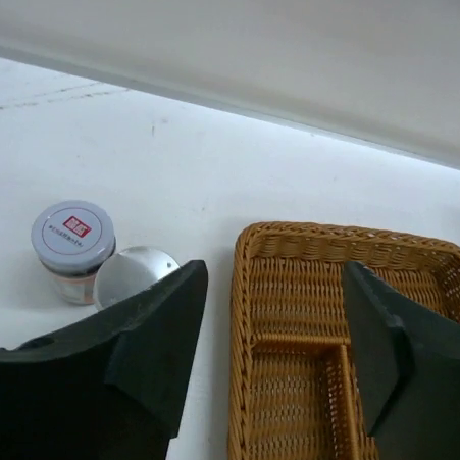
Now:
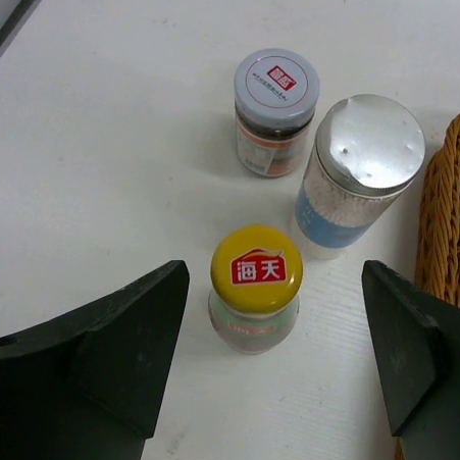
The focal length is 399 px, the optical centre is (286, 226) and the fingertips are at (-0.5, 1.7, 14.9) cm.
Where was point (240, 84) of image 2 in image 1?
[36, 237]
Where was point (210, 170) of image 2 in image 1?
[28, 307]
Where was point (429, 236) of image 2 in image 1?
[231, 334]
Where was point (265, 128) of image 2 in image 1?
[66, 271]
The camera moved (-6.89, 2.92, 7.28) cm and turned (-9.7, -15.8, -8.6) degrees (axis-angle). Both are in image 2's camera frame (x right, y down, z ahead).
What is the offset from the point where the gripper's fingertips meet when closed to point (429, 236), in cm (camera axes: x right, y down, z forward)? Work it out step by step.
Match in image 1: (231, 334)
Lens distortion: small
Without the rotation = (231, 334) rotated by (9.7, 15.8, 8.6) degrees = (331, 263)
Parallax in x = 331 - 429 = -98 px
Pixels from centre = 331 - 286 = 45 px
Depth = (focal length * move right - pixels from centre * move ahead) / parallax = (399 * (-6.89) - 45 * 7.28) / (-98) = (-2749.11 - 327.6) / (-98) = -3076.71 / (-98) = 31.4 cm
Right of the camera = (x - centre x) * depth / focal length = (429 - 286) * 31.4 / 399 = 11.3 cm
Down from the camera = (y - centre y) * depth / focal length = (236 - 226) * 31.4 / 399 = 0.8 cm
From the fingertips = (right, down, depth) - fingertips = (11.3, 0.8, 31.4) - (-0.5, 1.7, 14.9) = (11.8, -0.9, 16.5) cm
Between the fingers? no
